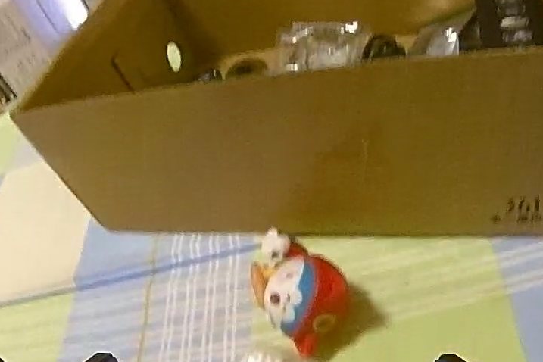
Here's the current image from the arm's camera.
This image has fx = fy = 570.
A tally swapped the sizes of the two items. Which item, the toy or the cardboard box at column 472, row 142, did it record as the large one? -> the toy
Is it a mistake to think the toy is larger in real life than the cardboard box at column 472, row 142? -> yes
